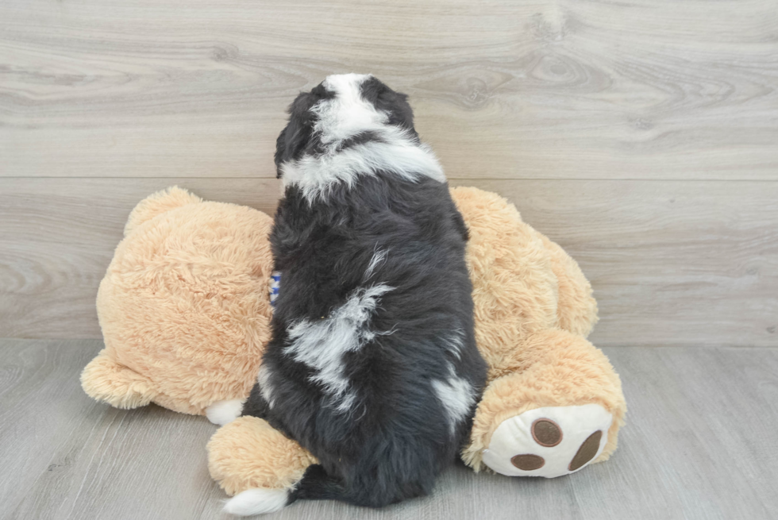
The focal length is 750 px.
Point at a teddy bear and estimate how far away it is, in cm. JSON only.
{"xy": [228, 313], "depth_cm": 64.8}
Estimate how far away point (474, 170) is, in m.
0.733
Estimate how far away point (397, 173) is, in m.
0.577
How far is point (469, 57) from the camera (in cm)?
69.7
